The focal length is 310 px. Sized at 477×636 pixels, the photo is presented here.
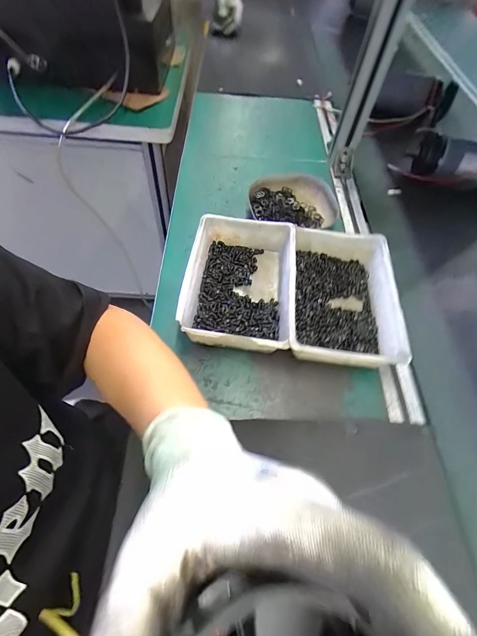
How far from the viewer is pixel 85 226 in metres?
0.863

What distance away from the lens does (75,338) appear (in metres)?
0.296

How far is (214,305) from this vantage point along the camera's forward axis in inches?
16.77

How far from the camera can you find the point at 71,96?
0.673m

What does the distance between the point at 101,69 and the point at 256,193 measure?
23.46 inches

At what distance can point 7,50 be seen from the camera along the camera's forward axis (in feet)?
2.090

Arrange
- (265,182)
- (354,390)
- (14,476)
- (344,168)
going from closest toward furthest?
(14,476), (354,390), (265,182), (344,168)

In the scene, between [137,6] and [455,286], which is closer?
[455,286]

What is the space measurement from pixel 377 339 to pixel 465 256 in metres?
0.241

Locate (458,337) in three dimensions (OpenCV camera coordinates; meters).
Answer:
(0.302, 0.026, 0.423)

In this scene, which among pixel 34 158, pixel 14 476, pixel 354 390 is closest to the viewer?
pixel 14 476

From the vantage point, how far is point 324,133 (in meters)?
0.715

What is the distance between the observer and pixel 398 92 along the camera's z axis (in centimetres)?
66.2

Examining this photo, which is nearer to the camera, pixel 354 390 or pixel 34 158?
pixel 354 390

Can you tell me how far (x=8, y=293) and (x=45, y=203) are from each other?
73.9 centimetres

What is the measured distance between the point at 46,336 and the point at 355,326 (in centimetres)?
35.3

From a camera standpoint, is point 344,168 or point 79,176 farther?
point 79,176

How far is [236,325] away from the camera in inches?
16.13

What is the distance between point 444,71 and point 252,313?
118.0 cm

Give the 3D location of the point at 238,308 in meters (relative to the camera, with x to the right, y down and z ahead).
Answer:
(0.000, -0.013, 0.425)

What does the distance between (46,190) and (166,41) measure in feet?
1.679

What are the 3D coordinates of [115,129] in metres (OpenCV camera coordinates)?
(-0.263, -0.401, 0.657)

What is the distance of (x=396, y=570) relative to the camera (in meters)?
0.083
